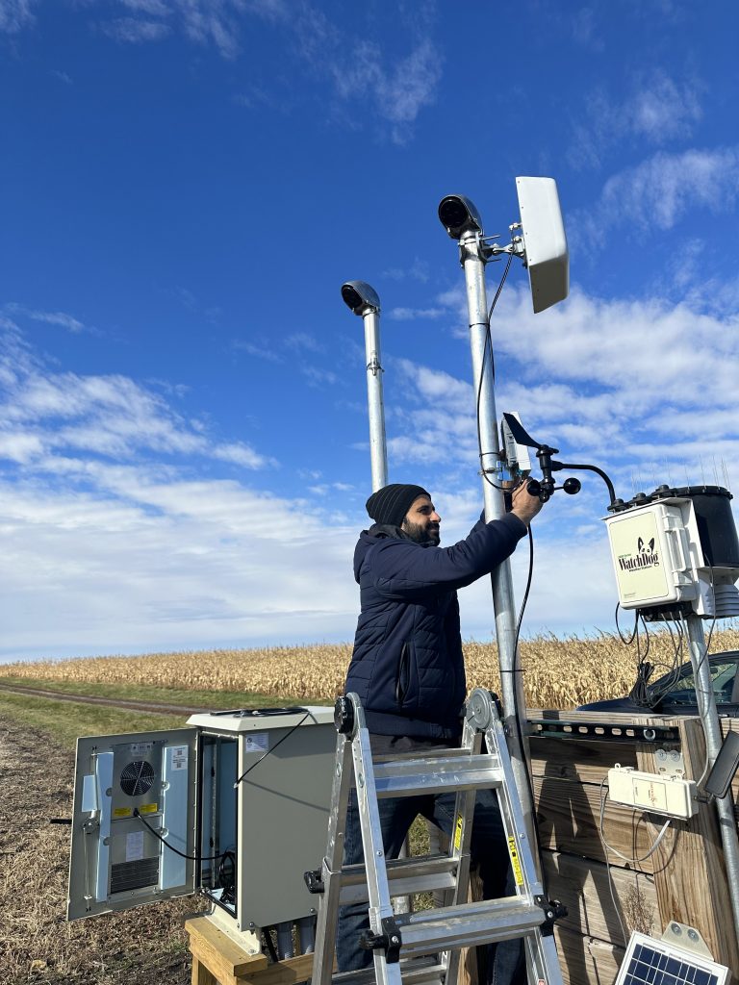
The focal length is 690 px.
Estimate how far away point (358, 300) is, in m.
5.023
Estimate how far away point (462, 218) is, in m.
3.504
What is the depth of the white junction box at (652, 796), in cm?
246.3
